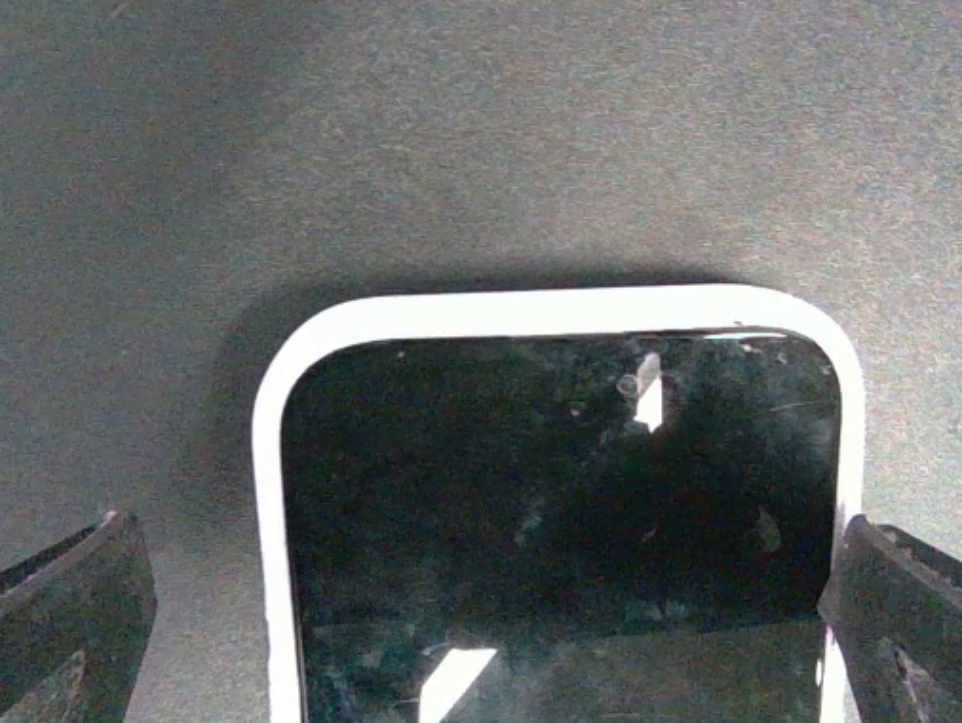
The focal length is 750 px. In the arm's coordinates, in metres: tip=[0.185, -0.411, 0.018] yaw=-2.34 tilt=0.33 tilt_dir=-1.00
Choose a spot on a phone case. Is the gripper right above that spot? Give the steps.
Phone case: pixel (544, 311)
Going straight down, the gripper lands at: (493, 564)
Error right in the image ≈ 0.006 m
Error up in the image ≈ 0.032 m
Image right, in the arm's axes = (cos(yaw), sin(yaw)) = (cos(-2.34), sin(-2.34)) = (-0.696, -0.718)
Image up, in the arm's axes = (-sin(yaw), cos(yaw)) = (0.718, -0.696)
Move = error right × image right + error up × image up = 0.006 × (-0.696, -0.718) + 0.032 × (0.718, -0.696) = (0.019, -0.027) m
Goal = tip + move = (0.185, -0.411) + (0.019, -0.027) = (0.204, -0.438) m
Length of the move = √(0.019² + (-0.027)²) = 0.033 m
Lined up (within 0.02 m)? 0.033 ≥ 0.02, so no
